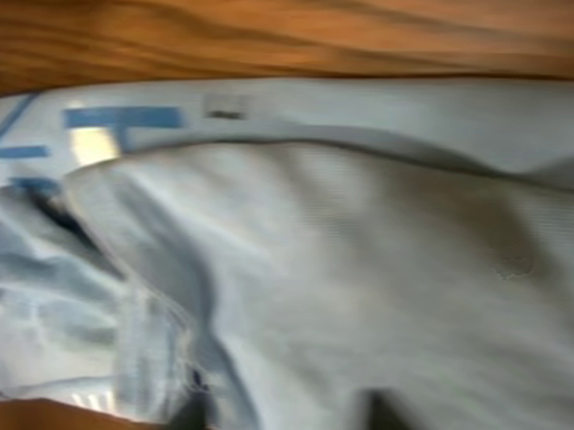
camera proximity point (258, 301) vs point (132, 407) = point (258, 301)
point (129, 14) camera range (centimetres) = 19.0
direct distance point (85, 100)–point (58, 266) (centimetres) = 8.4
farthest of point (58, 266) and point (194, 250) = point (58, 266)
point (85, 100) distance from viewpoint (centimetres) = 19.9
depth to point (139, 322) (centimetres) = 22.5
